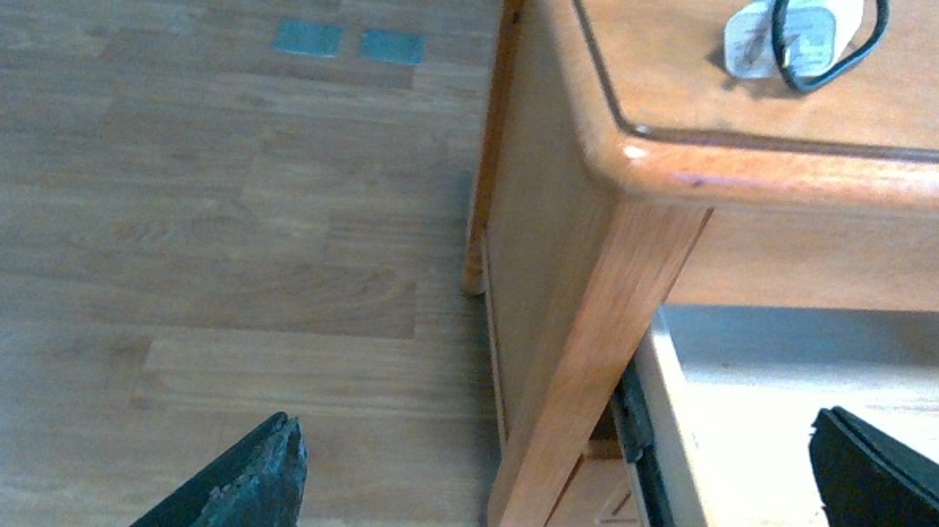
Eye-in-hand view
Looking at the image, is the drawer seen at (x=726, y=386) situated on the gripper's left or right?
right

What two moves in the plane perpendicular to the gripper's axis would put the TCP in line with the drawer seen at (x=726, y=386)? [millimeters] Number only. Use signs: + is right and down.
140, 177

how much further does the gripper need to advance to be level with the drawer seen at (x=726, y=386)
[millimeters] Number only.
248

